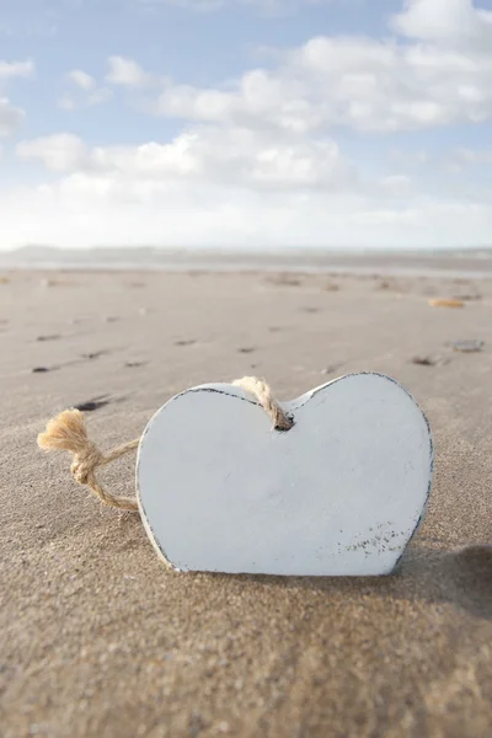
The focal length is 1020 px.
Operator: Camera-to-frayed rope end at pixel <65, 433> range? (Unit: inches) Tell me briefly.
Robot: Looks like 14.0 inches.
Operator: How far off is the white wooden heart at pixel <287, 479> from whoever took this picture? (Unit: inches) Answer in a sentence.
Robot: The camera is 13.3 inches from the white wooden heart at pixel <287, 479>.
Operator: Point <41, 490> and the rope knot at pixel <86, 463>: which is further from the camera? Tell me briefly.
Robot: The farther one is point <41, 490>.
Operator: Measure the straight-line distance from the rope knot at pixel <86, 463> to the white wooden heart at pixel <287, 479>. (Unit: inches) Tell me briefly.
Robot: That's roughly 2.9 inches.
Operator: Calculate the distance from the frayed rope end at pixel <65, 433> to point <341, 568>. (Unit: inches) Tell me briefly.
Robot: 4.2 inches
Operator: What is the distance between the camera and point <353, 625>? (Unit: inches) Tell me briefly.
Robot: 12.4 inches, roughly.
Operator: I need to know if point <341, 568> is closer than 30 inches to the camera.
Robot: yes
